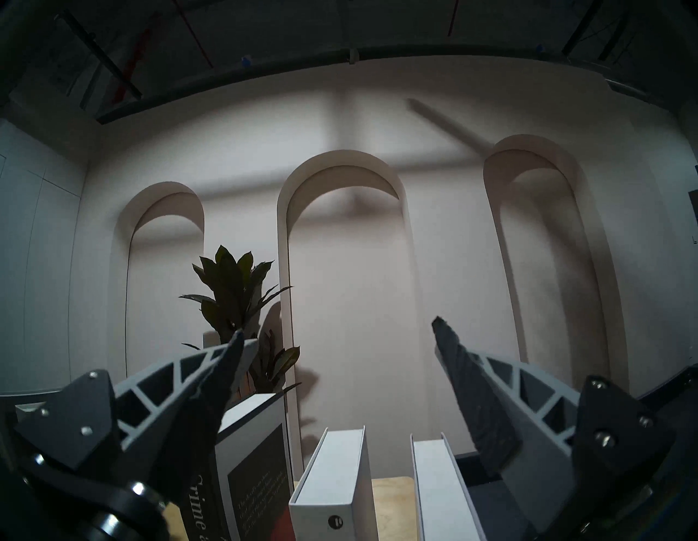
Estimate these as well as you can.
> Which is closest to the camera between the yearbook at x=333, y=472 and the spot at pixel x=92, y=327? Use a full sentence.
Of the spot at pixel x=92, y=327 and the yearbook at x=333, y=472, the one nearer the lens is the yearbook at x=333, y=472.
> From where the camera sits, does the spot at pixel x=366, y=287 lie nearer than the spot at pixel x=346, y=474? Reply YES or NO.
NO
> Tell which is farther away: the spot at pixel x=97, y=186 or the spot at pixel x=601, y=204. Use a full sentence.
Between the spot at pixel x=97, y=186 and the spot at pixel x=601, y=204, the greater distance from the camera belongs to the spot at pixel x=97, y=186.
